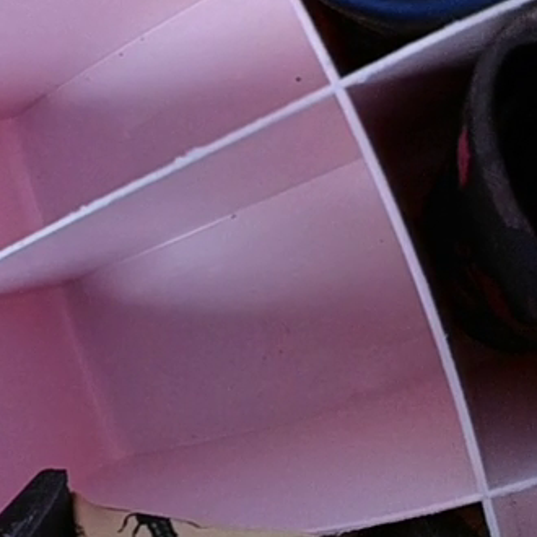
Prompt: With 3 centimetres more along my pointing direction, would I still be short of the pink divided tray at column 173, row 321? True or false?
Response: true

Prompt: hand lined up w/ the pink divided tray to within 4 centimetres? True or false?
Response: true

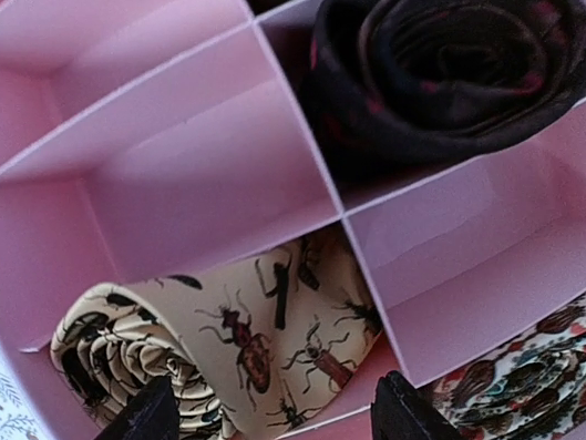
Prompt: With 20 centimetres more along my pointing direction, would I still be short of the pink divided tray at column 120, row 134? True or false?
Response: false

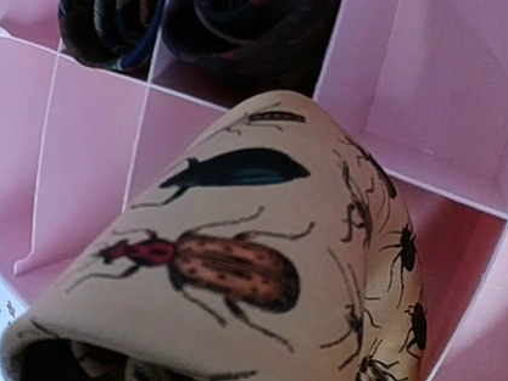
Prompt: With 3.6 centimetres more along my pointing direction, would I still be short of the pink divided tray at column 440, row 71? True or false?
Response: true

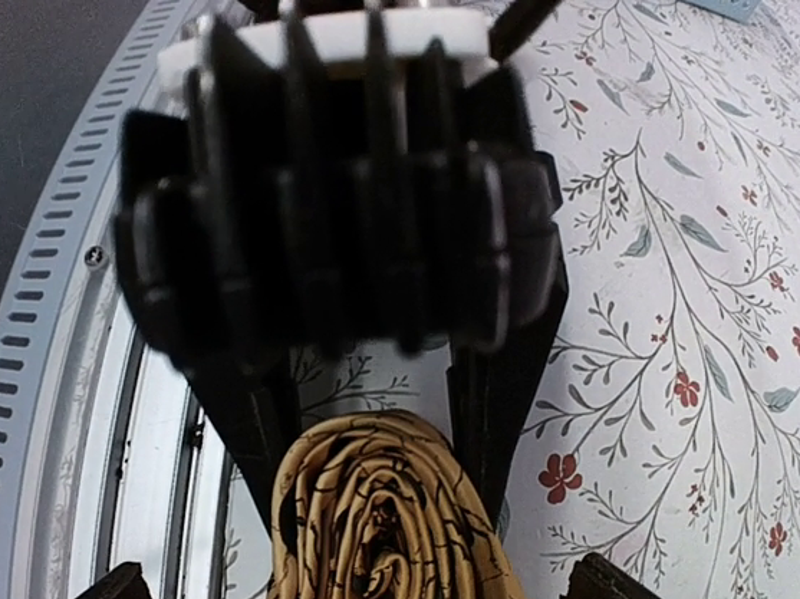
Prompt: With 2.6 centimetres more along my pointing direction, would I still be short of the small roll? True or false?
Response: false

